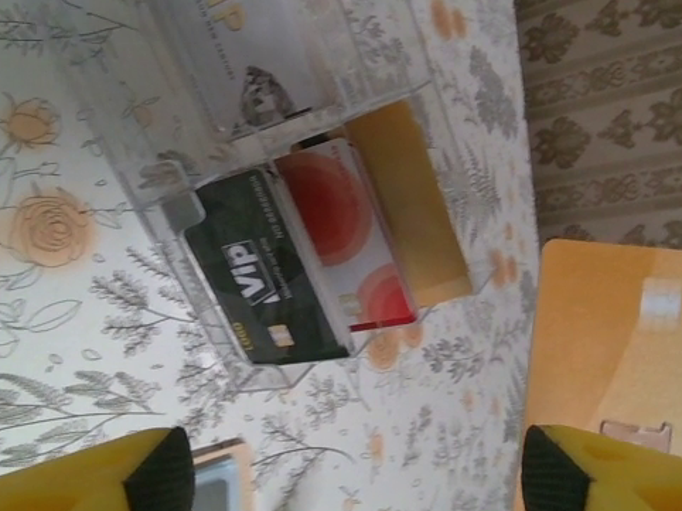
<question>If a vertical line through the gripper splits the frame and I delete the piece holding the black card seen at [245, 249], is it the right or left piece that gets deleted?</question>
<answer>left</answer>
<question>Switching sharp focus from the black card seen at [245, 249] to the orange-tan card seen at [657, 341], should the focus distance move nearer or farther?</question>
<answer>nearer</answer>
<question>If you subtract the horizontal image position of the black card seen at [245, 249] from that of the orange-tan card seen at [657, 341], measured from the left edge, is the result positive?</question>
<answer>yes</answer>
